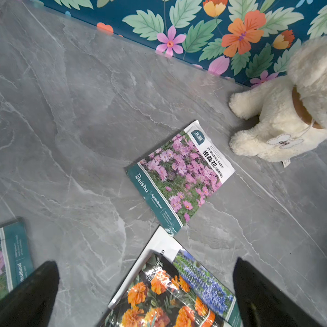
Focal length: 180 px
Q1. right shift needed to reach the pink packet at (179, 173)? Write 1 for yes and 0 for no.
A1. 1

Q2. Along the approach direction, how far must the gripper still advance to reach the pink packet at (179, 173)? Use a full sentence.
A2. Moving straight along its axis, the tool tip reaches the level of the pink packet at (179, 173) after 7.9in.

